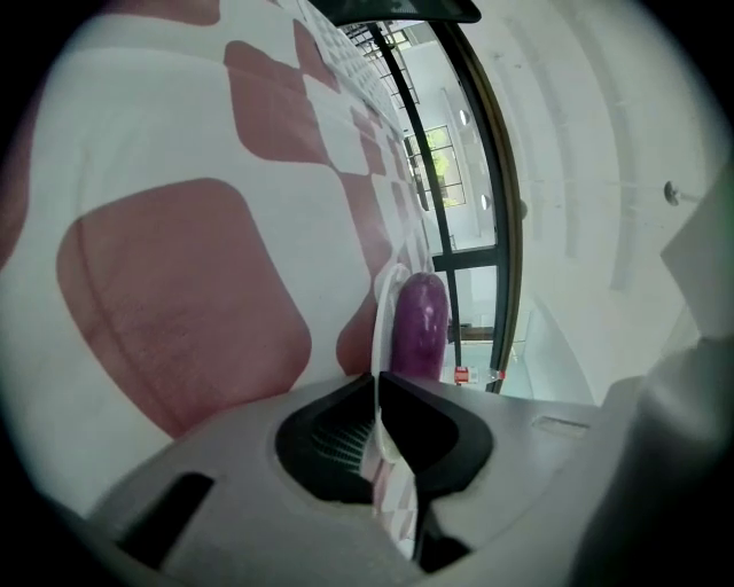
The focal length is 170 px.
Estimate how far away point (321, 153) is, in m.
0.093
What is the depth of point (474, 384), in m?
0.552
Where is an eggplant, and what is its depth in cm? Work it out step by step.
Pixel: (418, 327)
Edge pixels: (393, 322), (448, 329)
Apparent size = √((448 − 393)² + (329 − 322)²) = 55 px
Real size ≈ 4.4 cm
Distance = focal length × real size ÷ apparent size = 170 × 4.4 ÷ 55 = 13.6 cm
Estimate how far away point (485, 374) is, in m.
0.548
